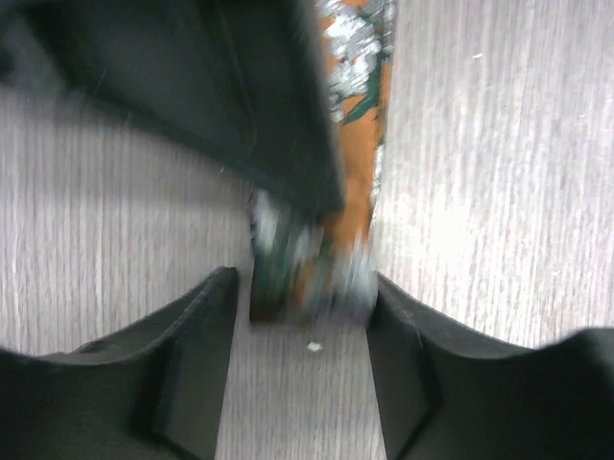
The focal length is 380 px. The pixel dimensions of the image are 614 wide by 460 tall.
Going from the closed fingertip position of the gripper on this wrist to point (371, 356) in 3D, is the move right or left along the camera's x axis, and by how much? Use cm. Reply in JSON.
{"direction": "right", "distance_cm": 2.5}

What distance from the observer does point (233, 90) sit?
0.297 ft

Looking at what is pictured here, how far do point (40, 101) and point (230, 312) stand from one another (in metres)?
0.119

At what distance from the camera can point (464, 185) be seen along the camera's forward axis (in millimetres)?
153

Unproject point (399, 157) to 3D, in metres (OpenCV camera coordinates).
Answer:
(0.037, -0.030, 0.152)

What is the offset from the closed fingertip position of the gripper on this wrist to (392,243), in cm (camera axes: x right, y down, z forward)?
(3.8, -1.3, 0.5)

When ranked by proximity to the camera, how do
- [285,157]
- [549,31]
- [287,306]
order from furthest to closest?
[549,31], [287,306], [285,157]

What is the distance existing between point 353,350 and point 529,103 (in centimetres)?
12.4

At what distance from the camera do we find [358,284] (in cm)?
12.0

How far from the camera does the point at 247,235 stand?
0.509 ft

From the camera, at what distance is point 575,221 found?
0.501 feet

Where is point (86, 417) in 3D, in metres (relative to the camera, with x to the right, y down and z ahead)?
(-0.031, 0.026, 0.052)

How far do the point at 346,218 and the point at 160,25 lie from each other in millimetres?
71

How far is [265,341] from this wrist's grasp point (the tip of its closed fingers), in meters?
0.033

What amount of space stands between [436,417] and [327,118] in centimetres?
7.1

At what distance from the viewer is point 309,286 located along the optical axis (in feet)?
0.402

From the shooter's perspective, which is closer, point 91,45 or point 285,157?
point 91,45

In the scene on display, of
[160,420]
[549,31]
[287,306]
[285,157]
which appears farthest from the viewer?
[549,31]

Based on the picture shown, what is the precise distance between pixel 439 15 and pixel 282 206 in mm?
102

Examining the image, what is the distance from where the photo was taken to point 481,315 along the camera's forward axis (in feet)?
0.510

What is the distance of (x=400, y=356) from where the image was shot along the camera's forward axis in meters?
0.092

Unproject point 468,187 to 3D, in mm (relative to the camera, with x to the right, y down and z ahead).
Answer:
(65, -18, 153)

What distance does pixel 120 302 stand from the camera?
0.159m

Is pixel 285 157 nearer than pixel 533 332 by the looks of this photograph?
Yes

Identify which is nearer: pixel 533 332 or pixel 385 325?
pixel 385 325

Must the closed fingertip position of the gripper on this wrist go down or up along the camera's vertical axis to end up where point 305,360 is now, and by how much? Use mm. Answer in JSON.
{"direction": "down", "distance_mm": 36}

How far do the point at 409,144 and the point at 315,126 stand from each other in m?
0.068
